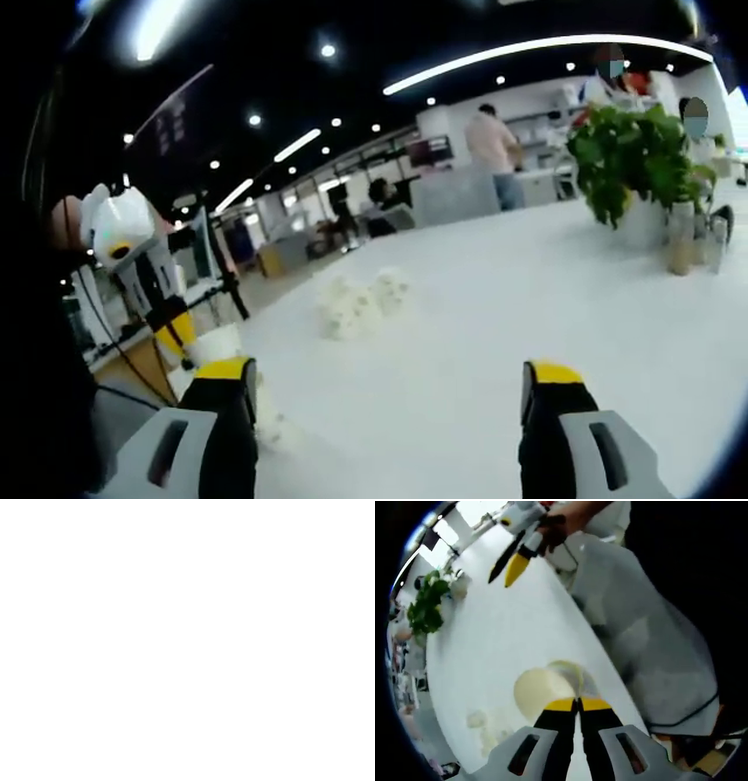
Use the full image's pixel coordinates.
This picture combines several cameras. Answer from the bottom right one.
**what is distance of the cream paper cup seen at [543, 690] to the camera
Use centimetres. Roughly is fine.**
around 11 centimetres

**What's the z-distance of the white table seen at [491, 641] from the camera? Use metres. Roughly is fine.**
around 0.32 metres

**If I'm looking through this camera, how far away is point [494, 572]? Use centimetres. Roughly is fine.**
around 20 centimetres

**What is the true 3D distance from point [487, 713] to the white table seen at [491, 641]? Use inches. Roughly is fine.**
around 9 inches

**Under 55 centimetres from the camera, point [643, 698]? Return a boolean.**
true

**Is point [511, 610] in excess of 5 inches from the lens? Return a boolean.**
true

